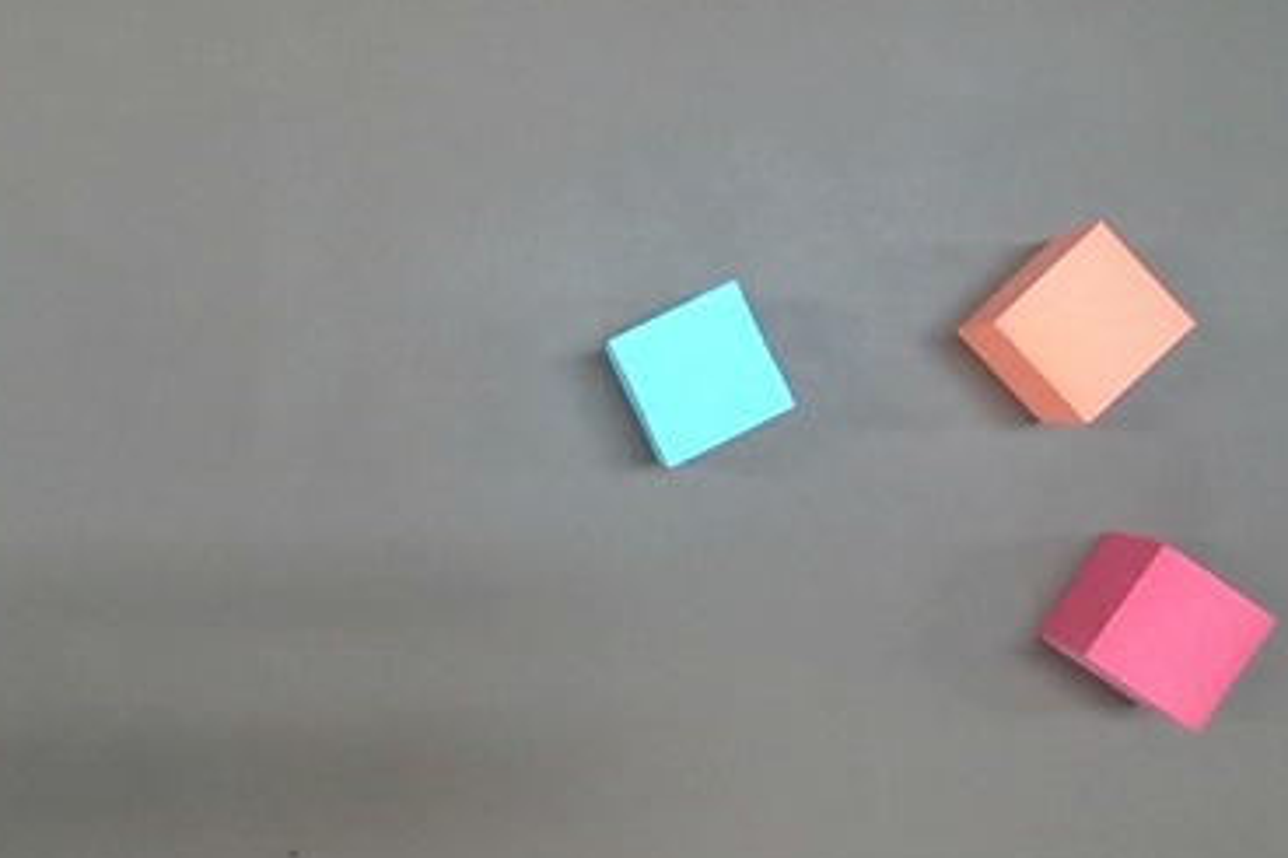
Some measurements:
* **true width of the orange block at <1083, 320>:** 2.9 inches.
* **the pink block at <1170, 635> width (real):** 3.1 inches.
* **the blue cube at <701, 383> span across:** 2.4 inches.
